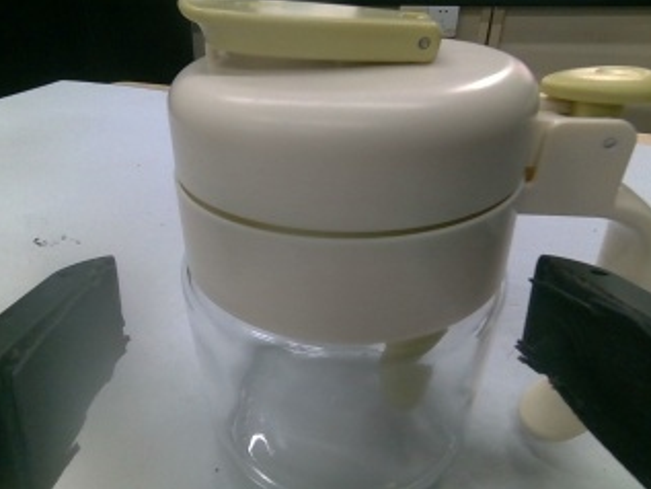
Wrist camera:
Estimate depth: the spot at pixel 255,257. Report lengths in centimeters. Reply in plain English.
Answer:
Along the camera's viewing axis, the spot at pixel 255,257 is 8.4 centimeters out.
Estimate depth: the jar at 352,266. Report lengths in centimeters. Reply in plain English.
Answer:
Along the camera's viewing axis, the jar at 352,266 is 8.2 centimeters out.
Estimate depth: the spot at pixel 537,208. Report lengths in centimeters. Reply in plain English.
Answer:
Along the camera's viewing axis, the spot at pixel 537,208 is 10.1 centimeters out.
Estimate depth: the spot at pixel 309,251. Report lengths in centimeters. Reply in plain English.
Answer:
Along the camera's viewing axis, the spot at pixel 309,251 is 8.0 centimeters out.
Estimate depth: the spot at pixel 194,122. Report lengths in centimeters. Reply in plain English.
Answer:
Along the camera's viewing axis, the spot at pixel 194,122 is 7.9 centimeters out.
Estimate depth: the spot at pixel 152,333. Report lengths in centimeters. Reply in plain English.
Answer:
Along the camera's viewing axis, the spot at pixel 152,333 is 19.4 centimeters out.
